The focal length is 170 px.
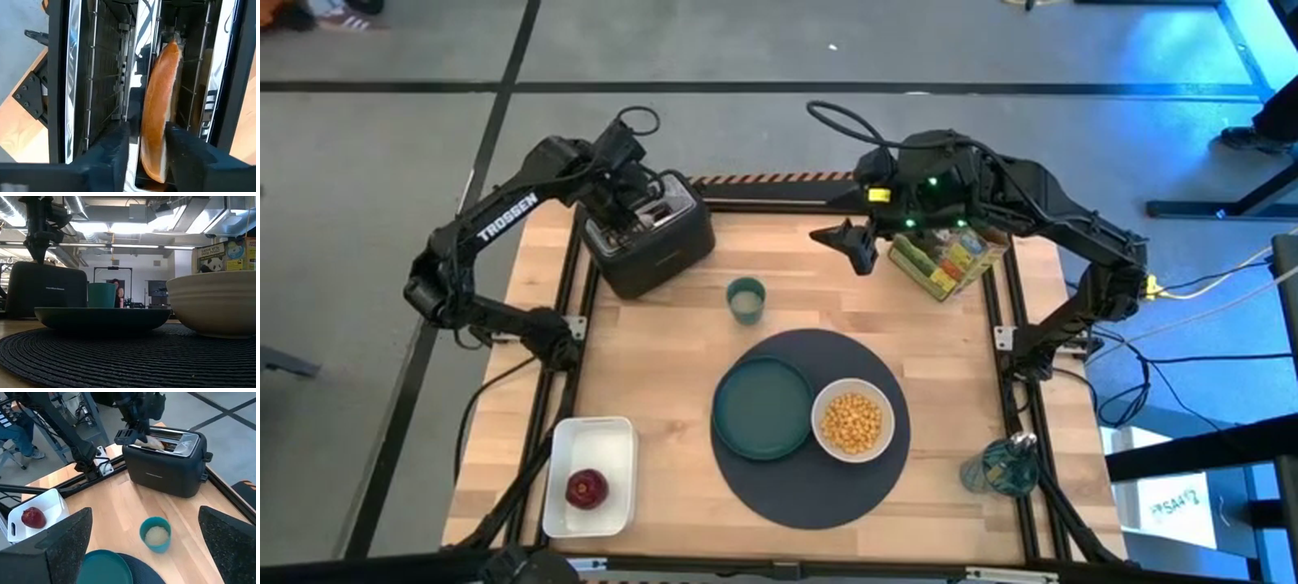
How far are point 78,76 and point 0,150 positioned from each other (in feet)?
5.68

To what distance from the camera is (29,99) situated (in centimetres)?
29.3

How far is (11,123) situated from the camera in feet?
1.09

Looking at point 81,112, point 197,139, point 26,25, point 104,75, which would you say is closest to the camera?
point 197,139

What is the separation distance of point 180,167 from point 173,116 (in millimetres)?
56

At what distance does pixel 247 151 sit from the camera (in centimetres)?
27.8

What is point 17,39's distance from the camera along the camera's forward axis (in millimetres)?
1237

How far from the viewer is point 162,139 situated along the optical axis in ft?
0.33

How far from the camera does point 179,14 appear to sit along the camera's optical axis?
0.14 meters

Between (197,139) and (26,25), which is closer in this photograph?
(197,139)

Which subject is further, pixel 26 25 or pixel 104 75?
pixel 26 25

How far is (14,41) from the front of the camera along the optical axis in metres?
1.25

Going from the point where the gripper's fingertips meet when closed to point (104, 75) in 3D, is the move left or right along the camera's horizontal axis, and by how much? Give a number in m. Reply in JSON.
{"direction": "left", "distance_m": 0.033}

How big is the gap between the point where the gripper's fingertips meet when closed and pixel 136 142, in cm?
1.2

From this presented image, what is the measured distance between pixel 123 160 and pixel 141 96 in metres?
0.04

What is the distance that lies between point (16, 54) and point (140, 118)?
144.7cm

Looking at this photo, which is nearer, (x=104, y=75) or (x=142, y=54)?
(x=142, y=54)

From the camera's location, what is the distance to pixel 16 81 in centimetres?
129.7

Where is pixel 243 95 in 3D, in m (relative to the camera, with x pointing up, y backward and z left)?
(0.000, -0.104, -0.071)

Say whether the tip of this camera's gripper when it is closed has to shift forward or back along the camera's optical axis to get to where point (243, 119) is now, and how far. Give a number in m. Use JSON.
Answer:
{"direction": "forward", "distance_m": 0.163}

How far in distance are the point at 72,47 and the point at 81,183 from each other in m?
0.09

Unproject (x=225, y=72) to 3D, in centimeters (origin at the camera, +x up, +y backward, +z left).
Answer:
(1.4, -10.3, -5.9)

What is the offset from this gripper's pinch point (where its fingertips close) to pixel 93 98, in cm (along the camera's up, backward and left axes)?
(1.8, -2.9, 4.0)

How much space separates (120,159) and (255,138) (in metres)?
0.29

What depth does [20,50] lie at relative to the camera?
124.8 cm

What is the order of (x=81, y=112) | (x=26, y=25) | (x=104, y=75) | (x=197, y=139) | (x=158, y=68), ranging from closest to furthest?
(x=197, y=139), (x=158, y=68), (x=81, y=112), (x=104, y=75), (x=26, y=25)

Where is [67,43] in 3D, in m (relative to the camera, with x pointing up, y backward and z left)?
(0.034, -0.112, 0.039)
